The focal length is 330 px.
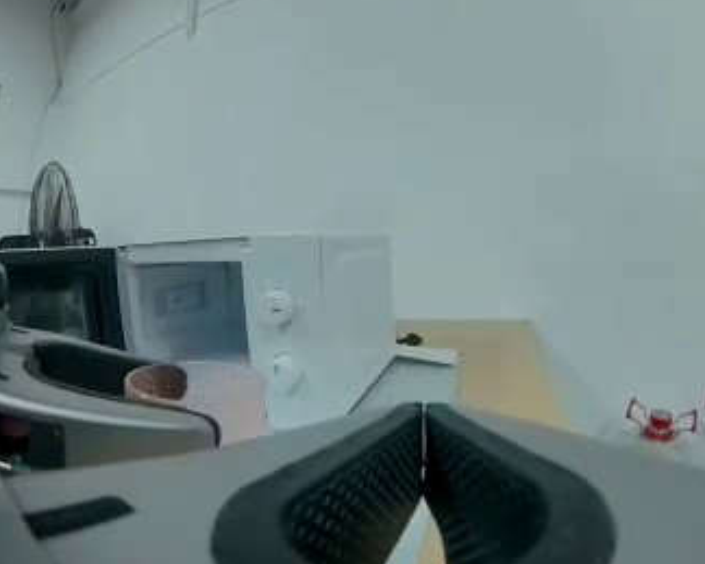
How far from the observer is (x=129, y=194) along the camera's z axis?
1.550 meters

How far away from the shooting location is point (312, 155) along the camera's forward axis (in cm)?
109.1

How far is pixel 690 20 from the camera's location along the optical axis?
1.597ft

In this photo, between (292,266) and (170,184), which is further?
(170,184)

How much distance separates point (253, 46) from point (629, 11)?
140.3 cm

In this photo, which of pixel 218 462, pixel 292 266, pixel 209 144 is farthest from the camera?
pixel 209 144

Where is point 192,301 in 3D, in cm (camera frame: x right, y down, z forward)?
(-34.9, 4.7, 72.1)

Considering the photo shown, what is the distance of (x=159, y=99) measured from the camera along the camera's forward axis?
141.0cm

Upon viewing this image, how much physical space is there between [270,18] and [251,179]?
68.0 cm

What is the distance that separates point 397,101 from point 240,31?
2.736 ft

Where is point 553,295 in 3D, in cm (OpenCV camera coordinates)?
(56.0, 5.0, 81.7)

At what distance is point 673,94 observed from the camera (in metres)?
0.575

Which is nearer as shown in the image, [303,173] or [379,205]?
[379,205]

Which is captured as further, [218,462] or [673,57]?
[673,57]

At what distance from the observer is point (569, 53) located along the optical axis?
2.287 ft

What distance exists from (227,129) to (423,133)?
0.804 metres

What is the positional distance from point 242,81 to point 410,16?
2.319 ft

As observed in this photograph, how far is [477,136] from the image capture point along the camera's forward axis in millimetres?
856

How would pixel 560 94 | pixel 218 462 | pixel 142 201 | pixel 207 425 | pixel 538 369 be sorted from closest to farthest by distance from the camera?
1. pixel 218 462
2. pixel 207 425
3. pixel 538 369
4. pixel 560 94
5. pixel 142 201

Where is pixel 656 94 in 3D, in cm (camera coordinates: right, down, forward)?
(86.6, -53.8, 60.1)

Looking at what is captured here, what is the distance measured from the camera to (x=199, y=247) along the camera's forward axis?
0.462m

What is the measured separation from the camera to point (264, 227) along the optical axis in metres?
1.204

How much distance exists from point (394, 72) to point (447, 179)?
0.408 m
